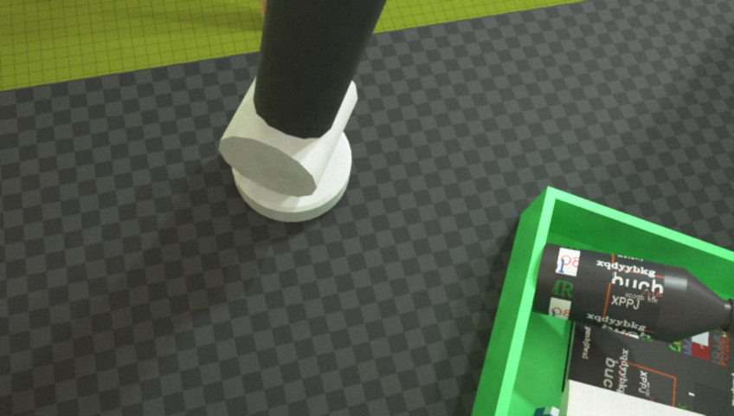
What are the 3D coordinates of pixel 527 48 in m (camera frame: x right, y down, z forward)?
(0.206, -0.203, 0.718)

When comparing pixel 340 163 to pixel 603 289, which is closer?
pixel 603 289

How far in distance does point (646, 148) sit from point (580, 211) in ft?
0.616

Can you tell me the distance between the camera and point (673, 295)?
477 mm

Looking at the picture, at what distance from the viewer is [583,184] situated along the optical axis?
25.62 inches

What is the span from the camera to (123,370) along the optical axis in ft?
1.712

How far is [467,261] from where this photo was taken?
0.599 m

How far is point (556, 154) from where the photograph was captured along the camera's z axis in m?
0.662

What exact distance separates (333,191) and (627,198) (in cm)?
34.4

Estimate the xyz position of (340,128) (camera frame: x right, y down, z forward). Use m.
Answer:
(-0.025, -0.074, 0.522)

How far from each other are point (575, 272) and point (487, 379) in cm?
12.9

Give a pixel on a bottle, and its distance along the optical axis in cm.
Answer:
[627, 295], 48.8 cm

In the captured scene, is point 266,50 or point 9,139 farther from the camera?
point 9,139

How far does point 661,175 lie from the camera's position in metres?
0.667

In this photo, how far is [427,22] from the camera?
1.881 m

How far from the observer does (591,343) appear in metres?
0.564

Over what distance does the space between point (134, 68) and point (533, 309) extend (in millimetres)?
1539

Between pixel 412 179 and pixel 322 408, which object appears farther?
pixel 412 179
